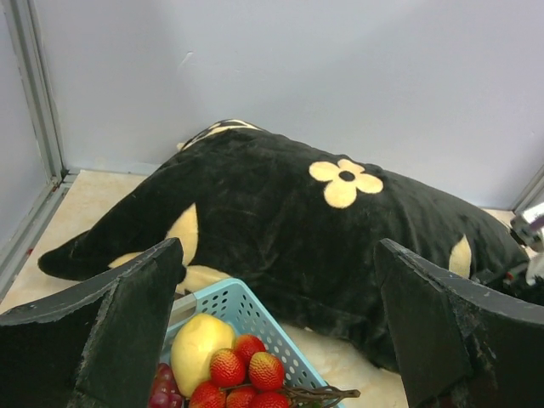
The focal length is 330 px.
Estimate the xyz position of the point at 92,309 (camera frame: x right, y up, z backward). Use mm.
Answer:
(-45, -26, -80)

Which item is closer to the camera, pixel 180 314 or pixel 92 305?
pixel 92 305

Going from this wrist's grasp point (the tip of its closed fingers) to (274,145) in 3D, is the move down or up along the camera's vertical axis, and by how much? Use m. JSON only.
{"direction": "up", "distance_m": 0.105}

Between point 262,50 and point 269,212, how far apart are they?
13.95 inches

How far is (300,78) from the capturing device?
661 mm

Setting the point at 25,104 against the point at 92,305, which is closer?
the point at 92,305

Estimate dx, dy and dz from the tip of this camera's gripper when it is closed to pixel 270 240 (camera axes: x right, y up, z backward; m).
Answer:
(-0.008, -0.026, -0.277)

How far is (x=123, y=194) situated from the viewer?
659 millimetres

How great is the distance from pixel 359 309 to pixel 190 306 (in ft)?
0.689

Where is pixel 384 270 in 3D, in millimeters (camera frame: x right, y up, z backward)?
(44, -27, -136)

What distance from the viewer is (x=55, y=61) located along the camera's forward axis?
1.926 feet

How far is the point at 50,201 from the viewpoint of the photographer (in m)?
0.634

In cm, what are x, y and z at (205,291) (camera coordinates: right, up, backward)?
(-8.8, -10.7, -41.2)

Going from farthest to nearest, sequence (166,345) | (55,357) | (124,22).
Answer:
(124,22)
(166,345)
(55,357)

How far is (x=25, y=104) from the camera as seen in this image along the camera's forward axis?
1.904ft

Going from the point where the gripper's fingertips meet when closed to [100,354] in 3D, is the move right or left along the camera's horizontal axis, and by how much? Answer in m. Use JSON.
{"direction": "left", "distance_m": 0.046}

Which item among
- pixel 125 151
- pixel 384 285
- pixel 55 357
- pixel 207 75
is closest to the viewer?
pixel 55 357

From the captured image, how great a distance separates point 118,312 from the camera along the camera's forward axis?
0.304 ft

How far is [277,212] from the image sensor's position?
16.92 inches

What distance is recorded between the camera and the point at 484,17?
0.628 metres

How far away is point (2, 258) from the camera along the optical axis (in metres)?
0.505

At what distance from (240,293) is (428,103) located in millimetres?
590

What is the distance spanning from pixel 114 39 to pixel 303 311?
554 millimetres

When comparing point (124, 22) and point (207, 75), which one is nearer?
point (124, 22)

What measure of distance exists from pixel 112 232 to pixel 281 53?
1.444 feet

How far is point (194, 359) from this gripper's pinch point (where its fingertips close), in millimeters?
272

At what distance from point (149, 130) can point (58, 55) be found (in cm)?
19.6
